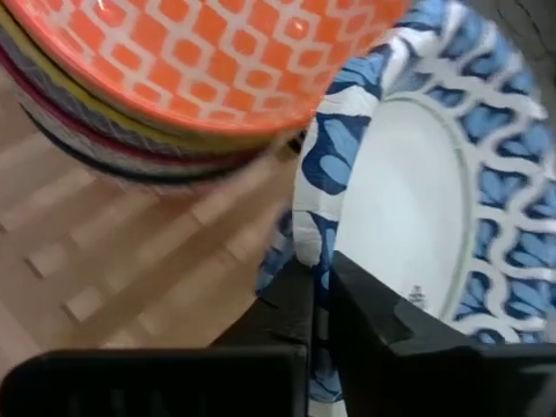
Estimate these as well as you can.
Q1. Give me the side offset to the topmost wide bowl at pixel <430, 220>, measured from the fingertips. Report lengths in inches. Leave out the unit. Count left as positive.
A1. -1.8

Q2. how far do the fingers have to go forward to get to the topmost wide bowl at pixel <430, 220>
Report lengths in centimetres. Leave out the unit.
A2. 4.8

